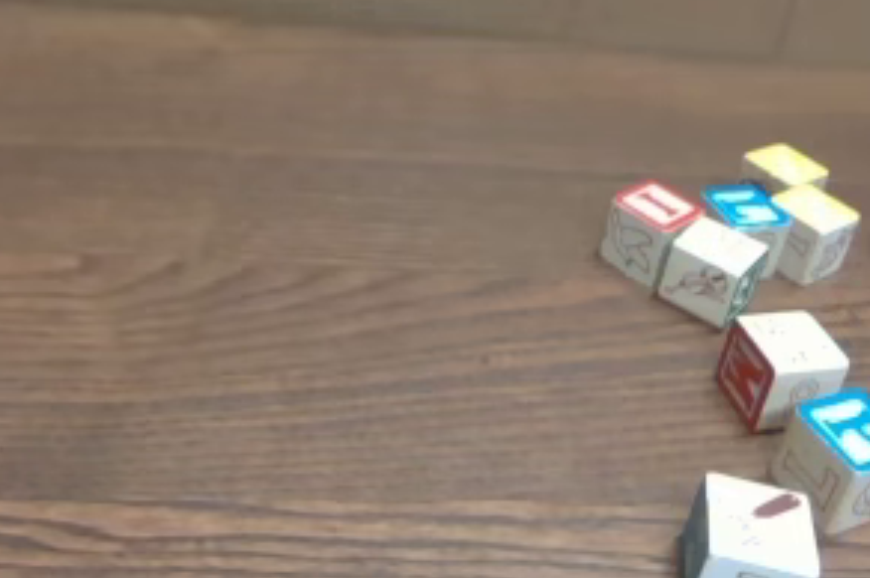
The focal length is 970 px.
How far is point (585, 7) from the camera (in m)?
0.627
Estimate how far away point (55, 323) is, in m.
0.351
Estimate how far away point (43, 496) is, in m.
0.286
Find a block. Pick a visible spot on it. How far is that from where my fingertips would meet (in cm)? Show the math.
Where the fingertips would meet: pixel (427, 494), depth ≈ 9.5 cm
Block: pixel (752, 567), depth ≈ 26.3 cm
Forward = object depth - fingertip depth = 26.3 - 9.5 = 16.8 cm
Right of the fingertips ≈ 8.7 cm
Down from the fingertips ≈ 8.0 cm
Straight-line distance = sqrt(forward^2 + right^2 + down^2) = sqrt(16.8^2 + 8.7^2 + 8.0^2) = 20.5 cm
